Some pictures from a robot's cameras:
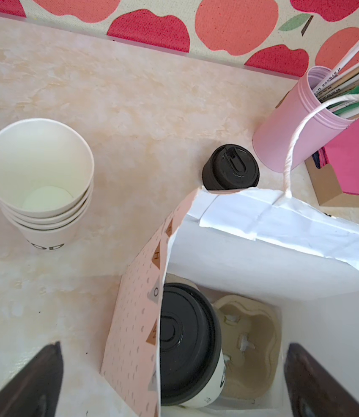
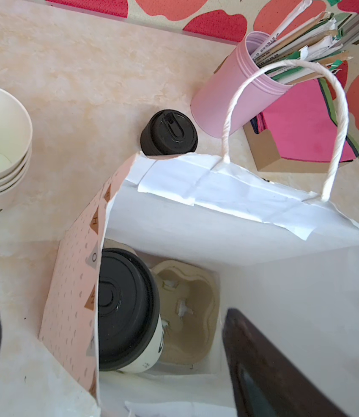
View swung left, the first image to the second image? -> no
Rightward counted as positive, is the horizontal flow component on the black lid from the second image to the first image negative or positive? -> positive
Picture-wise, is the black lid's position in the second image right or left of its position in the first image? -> left
